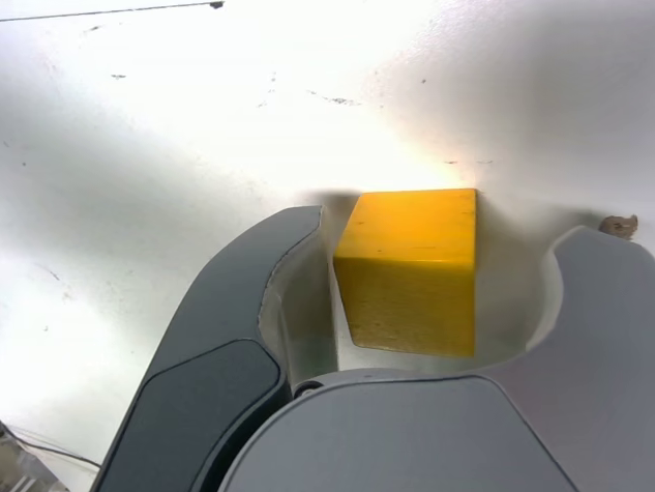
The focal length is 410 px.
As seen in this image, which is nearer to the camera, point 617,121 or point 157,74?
point 617,121

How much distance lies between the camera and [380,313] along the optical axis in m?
0.123

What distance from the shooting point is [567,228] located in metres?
0.135

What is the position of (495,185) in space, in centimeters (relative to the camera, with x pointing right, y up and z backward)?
(5.6, 2.0, -13.4)

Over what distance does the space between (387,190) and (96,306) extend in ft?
0.689

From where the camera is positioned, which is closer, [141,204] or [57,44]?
[57,44]

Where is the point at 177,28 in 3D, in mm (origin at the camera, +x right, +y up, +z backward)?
(-50, 73, -134)

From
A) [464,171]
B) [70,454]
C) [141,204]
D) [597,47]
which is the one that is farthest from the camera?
[70,454]

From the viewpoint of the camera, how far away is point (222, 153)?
158mm

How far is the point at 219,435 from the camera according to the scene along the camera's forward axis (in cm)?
6.1

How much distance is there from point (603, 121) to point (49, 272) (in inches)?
11.46

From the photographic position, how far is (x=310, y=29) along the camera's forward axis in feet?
0.401

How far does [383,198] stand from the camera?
0.465ft

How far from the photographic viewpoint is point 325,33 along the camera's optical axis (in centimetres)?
12.2

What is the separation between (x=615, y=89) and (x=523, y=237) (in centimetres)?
5.2

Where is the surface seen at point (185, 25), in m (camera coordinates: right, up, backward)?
(-0.047, 0.073, -0.133)

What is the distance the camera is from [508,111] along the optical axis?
12.0 cm

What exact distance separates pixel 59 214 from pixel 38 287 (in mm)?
84

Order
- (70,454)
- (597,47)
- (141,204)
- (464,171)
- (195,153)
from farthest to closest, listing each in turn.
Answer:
(70,454), (141,204), (195,153), (464,171), (597,47)

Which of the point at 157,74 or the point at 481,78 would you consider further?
the point at 157,74

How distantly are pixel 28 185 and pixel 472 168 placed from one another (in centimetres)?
21.4

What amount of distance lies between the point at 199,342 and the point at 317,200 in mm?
92

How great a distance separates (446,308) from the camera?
11.4 cm
